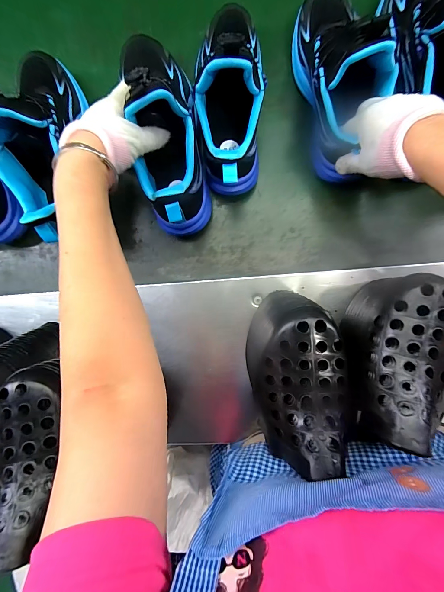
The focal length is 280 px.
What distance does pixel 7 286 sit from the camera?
1.469 ft

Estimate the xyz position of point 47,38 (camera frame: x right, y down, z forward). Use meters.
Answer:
(-0.258, -0.382, 0.411)

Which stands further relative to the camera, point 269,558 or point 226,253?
point 226,253

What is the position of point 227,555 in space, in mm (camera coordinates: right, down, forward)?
(3, 155, 166)

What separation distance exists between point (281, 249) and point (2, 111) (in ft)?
1.131

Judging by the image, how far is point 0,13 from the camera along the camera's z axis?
42.1 cm

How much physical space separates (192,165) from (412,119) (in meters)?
0.216

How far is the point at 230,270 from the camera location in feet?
1.339

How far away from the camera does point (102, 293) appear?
23.3cm

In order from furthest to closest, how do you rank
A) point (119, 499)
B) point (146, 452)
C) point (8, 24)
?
point (8, 24) → point (146, 452) → point (119, 499)

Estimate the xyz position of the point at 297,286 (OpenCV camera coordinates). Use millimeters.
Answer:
(102, -13, 375)

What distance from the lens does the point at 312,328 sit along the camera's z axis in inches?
9.50

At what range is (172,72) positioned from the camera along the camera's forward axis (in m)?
0.362

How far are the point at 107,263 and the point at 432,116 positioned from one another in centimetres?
31.0

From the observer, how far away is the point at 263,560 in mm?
158

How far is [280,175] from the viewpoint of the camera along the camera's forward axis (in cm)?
40.5

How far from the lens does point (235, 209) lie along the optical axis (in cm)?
40.7

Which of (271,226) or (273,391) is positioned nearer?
(273,391)

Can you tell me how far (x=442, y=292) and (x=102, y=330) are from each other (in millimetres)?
277

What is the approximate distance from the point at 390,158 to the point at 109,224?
0.880ft

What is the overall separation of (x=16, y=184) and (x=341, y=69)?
387 millimetres

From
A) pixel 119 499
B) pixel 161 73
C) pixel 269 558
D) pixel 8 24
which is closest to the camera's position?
pixel 269 558
